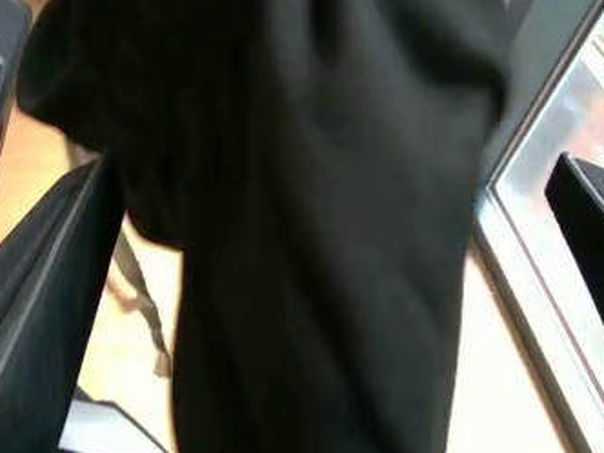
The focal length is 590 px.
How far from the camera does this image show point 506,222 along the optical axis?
1631mm

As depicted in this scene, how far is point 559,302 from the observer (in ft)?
4.78

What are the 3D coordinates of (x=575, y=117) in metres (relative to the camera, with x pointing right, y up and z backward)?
(0.623, 0.250, -1.337)

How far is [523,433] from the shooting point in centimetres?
135.2

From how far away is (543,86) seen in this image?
1358 millimetres

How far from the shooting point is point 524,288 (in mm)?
1517

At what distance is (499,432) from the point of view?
52.70 inches

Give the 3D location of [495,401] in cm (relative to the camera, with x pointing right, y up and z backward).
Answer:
(44.8, -40.3, -138.4)

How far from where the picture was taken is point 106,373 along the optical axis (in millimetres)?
1283

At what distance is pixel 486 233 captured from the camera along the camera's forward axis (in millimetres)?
1584

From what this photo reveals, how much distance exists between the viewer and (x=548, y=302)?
4.877ft
